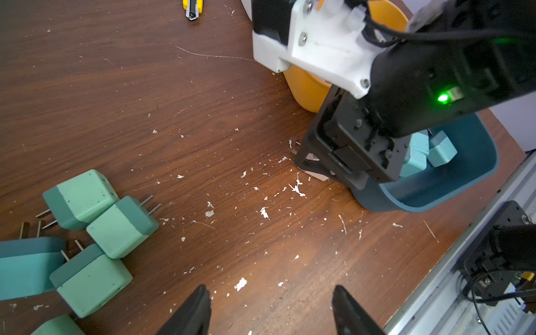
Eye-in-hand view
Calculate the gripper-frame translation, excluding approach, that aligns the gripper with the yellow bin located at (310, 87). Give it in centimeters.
To aim the arm at the yellow bin located at (310, 87), jog it 5.8 cm right and 7.9 cm up.
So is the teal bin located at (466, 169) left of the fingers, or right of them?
The teal bin located at (466, 169) is positioned to the gripper's right.
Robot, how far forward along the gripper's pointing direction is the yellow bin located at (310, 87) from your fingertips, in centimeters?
The forward offset of the yellow bin located at (310, 87) from the gripper's fingertips along the gripper's pointing direction is 22.7 cm.
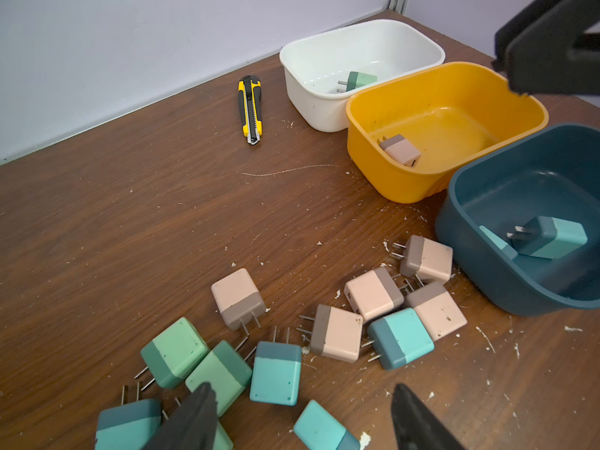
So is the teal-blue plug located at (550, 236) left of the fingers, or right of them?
The teal-blue plug located at (550, 236) is positioned to the gripper's right.
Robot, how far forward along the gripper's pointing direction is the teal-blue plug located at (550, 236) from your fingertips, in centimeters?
The forward offset of the teal-blue plug located at (550, 236) from the gripper's fingertips along the gripper's pointing direction is 17.3 cm.
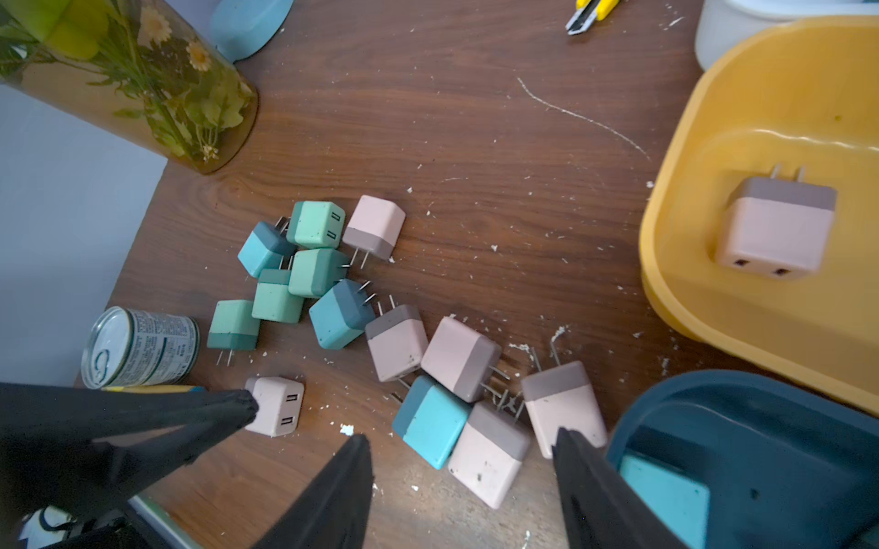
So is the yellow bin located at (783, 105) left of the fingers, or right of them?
The yellow bin located at (783, 105) is positioned to the gripper's right.
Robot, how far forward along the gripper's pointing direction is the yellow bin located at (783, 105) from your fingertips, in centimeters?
The forward offset of the yellow bin located at (783, 105) from the gripper's fingertips along the gripper's pointing direction is 15.4 cm.
